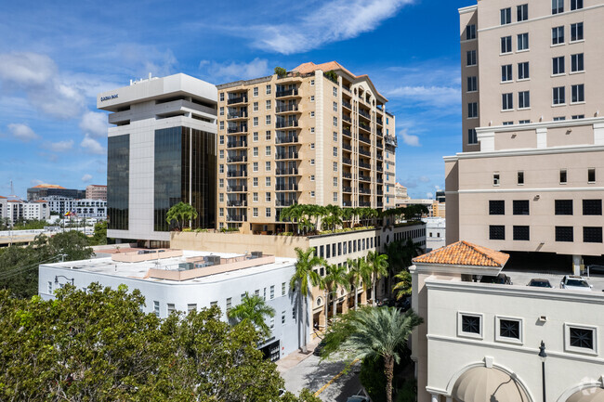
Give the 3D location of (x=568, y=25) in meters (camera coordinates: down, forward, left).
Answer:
(-18.48, 40.97, -28.01)

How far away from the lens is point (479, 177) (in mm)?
38344

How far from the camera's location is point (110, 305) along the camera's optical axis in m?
23.5

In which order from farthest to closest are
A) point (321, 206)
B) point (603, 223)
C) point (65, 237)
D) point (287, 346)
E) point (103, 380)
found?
1. point (65, 237)
2. point (321, 206)
3. point (287, 346)
4. point (603, 223)
5. point (103, 380)

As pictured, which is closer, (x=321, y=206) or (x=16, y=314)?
(x=16, y=314)

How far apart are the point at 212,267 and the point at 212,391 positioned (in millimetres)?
24679

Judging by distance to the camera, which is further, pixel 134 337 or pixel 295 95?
pixel 295 95

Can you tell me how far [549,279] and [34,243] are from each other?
86.6 m

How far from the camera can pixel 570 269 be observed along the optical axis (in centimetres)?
3472

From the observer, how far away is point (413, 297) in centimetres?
2958

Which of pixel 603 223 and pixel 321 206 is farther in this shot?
pixel 321 206

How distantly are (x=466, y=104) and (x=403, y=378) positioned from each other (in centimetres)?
3432

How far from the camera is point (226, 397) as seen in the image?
71.6ft

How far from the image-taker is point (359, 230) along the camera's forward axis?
69500 mm

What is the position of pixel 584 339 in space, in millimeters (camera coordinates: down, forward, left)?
(7828, 22016, -15998)

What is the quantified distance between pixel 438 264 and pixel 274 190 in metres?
46.6

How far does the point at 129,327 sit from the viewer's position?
22609 mm

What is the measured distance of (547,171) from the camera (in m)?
35.2

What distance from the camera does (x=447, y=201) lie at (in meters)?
41.7

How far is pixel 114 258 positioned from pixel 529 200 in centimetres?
5507

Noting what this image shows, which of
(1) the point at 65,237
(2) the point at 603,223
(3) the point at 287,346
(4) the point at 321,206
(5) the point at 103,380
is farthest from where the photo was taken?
(1) the point at 65,237

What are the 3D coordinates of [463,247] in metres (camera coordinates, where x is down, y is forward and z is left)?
(3.55, 29.75, -12.32)

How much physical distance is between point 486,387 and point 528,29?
127 feet
